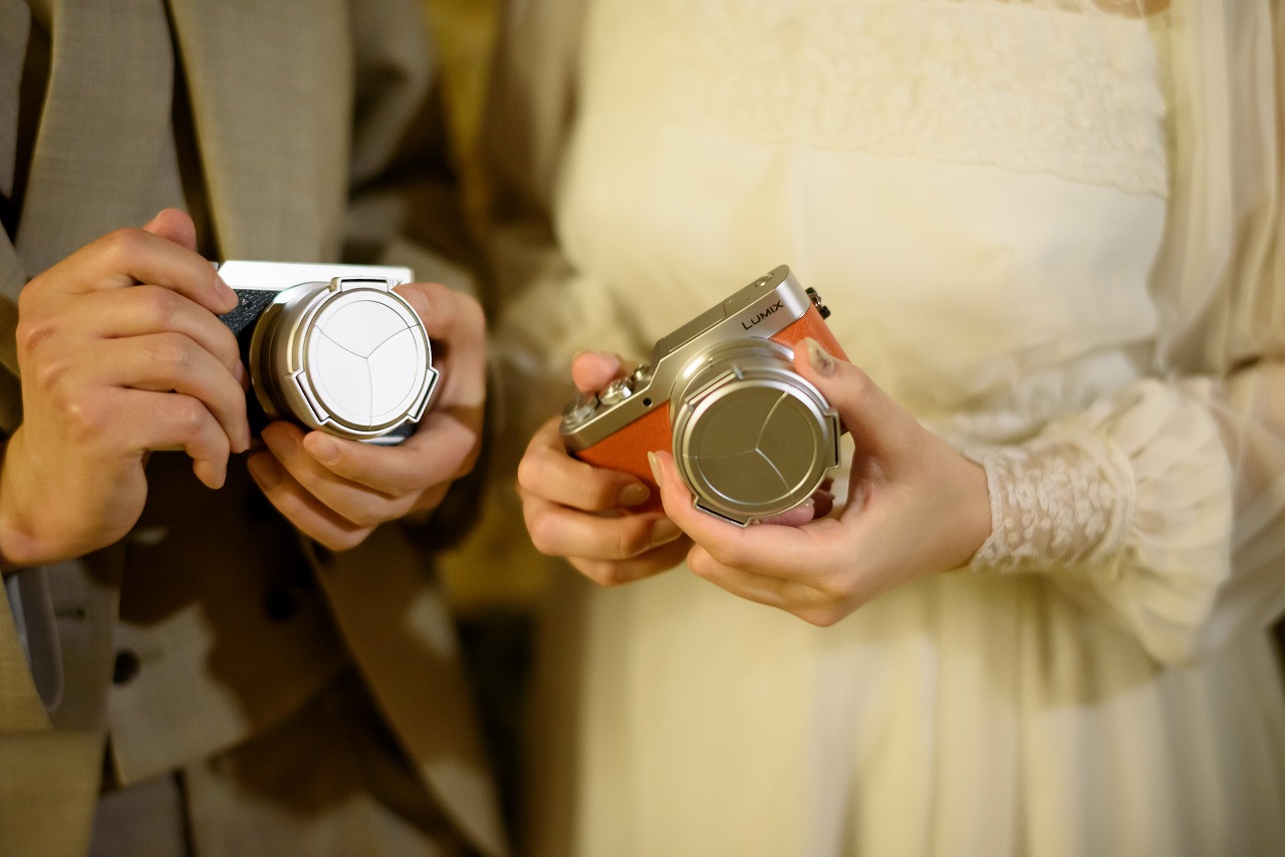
(1) Quick one: depth of the beige lens cap near (756,444)? No need to be exact.
Solution: It's roughly 34 centimetres from the lens.
(2) Quick one: depth of the camera lens barrel near (343,358)? No need to be exact.
Solution: Somewhere near 36 centimetres.
(3) At what distance from the camera does the silver camera near (724,406) appear? No need to be exact.
Solution: The depth is 34 centimetres.
(4) What is the direct line distance between the lace cuff near (1055,505) and the silver camera near (724,406)? No need to be exact.
Solution: Around 17 centimetres.
(5) Looking at this photo, what's the depth of the lace cuff? No need to be exact.
Solution: Its depth is about 41 centimetres.
(6) Range to point (1075,233)? No need to be exact.
Solution: About 42 centimetres from the camera.
(7) Which is closer to the camera if you compare point (299,600) and point (109,122)?
Solution: Point (109,122) is closer to the camera.
